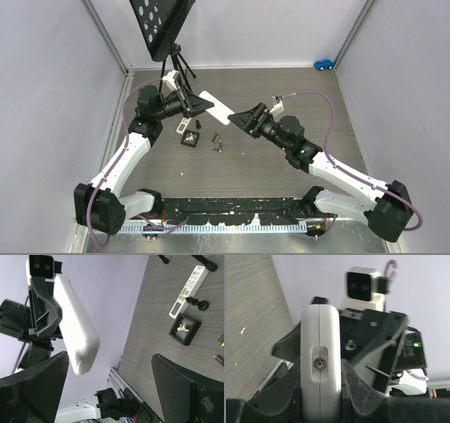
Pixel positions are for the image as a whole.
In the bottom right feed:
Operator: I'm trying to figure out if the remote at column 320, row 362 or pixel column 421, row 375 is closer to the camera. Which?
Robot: The remote at column 320, row 362.
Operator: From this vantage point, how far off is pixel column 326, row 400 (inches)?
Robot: 3.7 in.
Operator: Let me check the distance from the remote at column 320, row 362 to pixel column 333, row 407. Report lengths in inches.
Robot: 0.7 in.
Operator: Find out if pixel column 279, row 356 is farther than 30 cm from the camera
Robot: Nope.
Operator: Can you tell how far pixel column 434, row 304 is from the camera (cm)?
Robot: 78.1 cm.
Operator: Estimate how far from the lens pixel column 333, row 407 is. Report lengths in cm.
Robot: 9.4 cm.
